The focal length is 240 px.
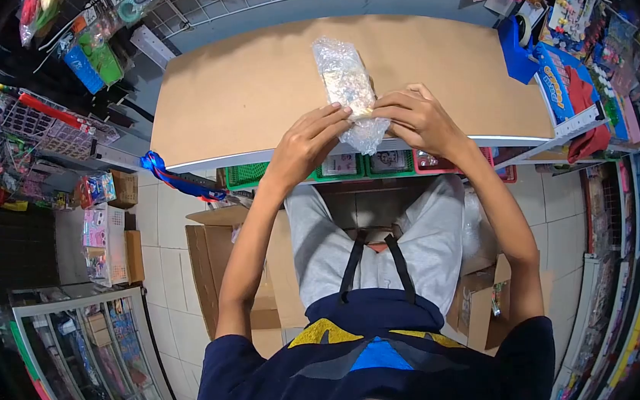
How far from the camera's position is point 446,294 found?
475mm

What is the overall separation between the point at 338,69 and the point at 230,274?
0.375m

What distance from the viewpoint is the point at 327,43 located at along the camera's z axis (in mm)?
374

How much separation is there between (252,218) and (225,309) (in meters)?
0.158

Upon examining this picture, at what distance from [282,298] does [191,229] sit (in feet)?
1.395

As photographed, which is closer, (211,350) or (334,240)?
(211,350)

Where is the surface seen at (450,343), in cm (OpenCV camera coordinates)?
(19.4, 21.7, 26.4)

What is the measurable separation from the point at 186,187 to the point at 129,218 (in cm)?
122.2

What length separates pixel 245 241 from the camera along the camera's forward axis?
0.355 m

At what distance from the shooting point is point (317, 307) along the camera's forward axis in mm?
491

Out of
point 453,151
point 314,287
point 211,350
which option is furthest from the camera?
point 314,287

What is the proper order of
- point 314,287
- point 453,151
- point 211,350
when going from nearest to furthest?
point 211,350 < point 453,151 < point 314,287

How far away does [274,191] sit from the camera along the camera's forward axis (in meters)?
0.351

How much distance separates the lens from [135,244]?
45.07 inches

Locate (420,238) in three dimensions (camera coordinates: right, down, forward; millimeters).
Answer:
(247, 96, 539)

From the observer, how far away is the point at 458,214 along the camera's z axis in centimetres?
56.5

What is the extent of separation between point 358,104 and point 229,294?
36.2 centimetres

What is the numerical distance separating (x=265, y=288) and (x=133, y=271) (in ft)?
2.915

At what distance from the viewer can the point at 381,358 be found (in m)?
0.234

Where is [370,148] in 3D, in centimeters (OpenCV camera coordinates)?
(6.8, -7.0, 31.0)

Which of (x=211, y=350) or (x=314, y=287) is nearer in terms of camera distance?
(x=211, y=350)

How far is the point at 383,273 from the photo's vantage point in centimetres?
50.4
